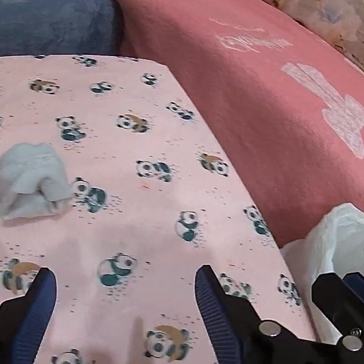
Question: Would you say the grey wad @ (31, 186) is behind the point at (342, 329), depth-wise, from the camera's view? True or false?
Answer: true

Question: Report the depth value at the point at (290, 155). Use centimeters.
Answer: ~46.3 centimeters

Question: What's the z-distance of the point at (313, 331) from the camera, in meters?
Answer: ~0.254 meters

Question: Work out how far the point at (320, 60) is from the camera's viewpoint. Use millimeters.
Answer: ~692 millimeters

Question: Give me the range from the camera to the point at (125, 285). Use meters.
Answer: ~0.216 meters

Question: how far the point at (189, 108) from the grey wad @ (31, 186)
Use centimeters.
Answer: ~25.6 centimeters

